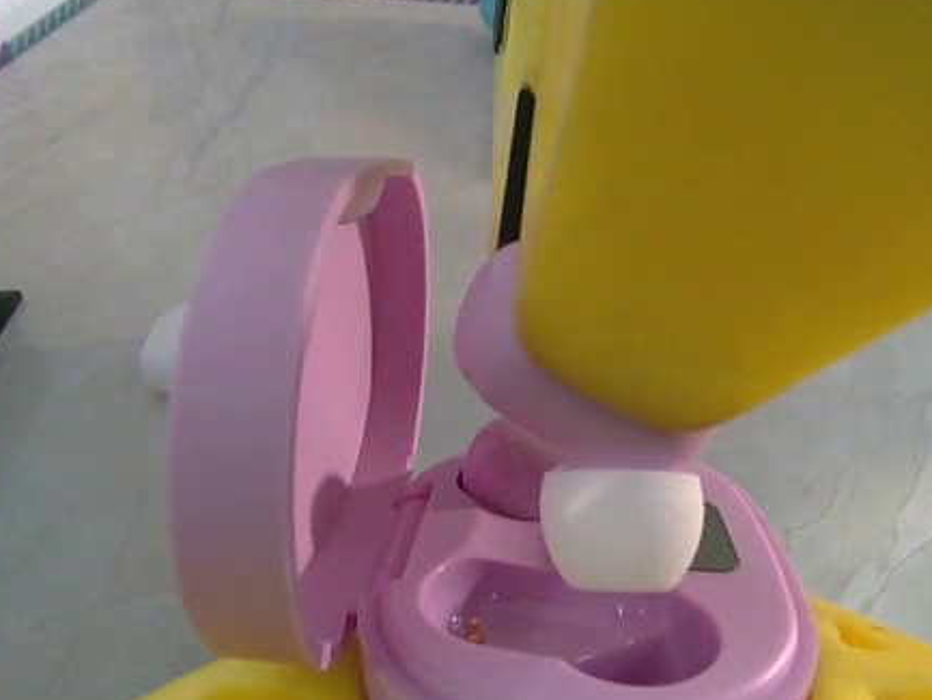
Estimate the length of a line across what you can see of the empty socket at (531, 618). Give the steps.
Physical size: about 2.4 cm
Endpoints: (427, 600), (718, 651)
Apparent size = sqrt((718 - 427)^2 + (651 - 600)^2) = 295 px
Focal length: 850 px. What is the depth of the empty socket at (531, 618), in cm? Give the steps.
Distance = focal length * physical size / apparent size = 850 * 2.4 / 295 = 6.9 cm
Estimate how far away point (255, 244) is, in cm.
5.7
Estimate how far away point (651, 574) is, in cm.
7.0
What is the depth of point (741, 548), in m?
0.081
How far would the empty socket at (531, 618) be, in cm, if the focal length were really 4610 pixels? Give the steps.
Distance = focal length * physical size / apparent size = 4610 * 2.4 / 295 = 37.5 cm
